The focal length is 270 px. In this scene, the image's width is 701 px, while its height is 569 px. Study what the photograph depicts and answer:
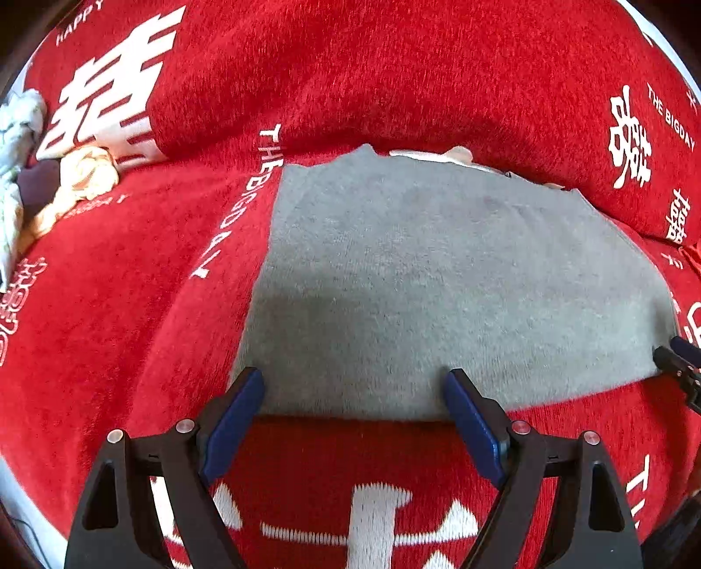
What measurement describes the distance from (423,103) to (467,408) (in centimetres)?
30.5

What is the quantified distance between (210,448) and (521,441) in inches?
3.64

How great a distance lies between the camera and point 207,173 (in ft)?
1.032

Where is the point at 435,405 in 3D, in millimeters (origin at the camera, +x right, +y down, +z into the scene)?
(38, 49, 114)

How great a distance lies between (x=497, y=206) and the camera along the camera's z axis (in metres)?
0.207

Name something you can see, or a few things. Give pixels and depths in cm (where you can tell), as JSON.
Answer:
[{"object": "grey folded garment", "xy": [438, 280], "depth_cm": 14.1}, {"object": "red sofa cover", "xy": [110, 306]}]

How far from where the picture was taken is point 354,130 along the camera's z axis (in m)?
0.286

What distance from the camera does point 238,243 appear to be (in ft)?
0.689

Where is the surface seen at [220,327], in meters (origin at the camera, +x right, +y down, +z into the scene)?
(-0.082, 0.018, 0.153)

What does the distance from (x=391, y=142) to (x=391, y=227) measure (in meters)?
0.206

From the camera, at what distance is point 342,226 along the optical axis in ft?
0.547

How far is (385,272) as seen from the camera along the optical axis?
142mm

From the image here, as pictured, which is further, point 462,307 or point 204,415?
point 462,307

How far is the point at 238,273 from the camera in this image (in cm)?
18.3

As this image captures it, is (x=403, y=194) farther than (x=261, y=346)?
Yes

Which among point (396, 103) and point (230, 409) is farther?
point (396, 103)

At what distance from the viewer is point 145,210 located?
0.796 feet

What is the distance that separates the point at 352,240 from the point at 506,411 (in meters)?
0.128
